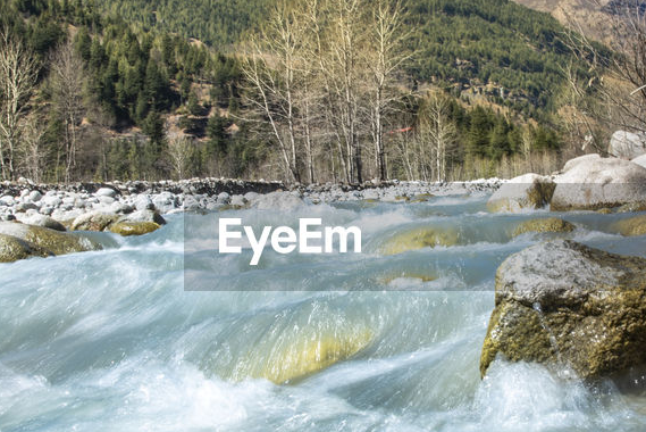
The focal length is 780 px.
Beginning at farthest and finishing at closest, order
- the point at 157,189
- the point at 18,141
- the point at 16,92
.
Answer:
the point at 18,141
the point at 16,92
the point at 157,189

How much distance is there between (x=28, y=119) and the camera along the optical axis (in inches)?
2037

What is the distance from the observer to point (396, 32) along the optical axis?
3478 cm

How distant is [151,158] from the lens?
232 ft

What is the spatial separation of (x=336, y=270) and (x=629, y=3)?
54.6ft

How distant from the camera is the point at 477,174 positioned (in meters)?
62.7

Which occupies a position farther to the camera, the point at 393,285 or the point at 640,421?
the point at 393,285

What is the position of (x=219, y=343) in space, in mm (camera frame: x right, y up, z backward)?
(-849, -1079, -6687)

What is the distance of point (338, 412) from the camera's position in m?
5.06

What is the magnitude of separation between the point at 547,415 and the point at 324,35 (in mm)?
34719

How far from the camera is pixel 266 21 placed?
134 feet

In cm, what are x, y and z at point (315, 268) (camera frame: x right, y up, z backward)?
(-7, -64, -946)

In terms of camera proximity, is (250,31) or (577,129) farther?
(250,31)

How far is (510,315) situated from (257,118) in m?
34.0

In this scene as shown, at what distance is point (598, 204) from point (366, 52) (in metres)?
22.9

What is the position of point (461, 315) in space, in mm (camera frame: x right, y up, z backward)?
(1176, -835, -6468)

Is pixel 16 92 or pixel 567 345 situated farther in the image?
pixel 16 92

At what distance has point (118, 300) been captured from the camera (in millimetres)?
8888

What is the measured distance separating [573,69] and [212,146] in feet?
181

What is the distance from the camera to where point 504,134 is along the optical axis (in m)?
75.2

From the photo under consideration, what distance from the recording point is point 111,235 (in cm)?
1554

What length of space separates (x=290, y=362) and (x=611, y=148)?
20028 mm

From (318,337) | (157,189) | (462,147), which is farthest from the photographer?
(462,147)
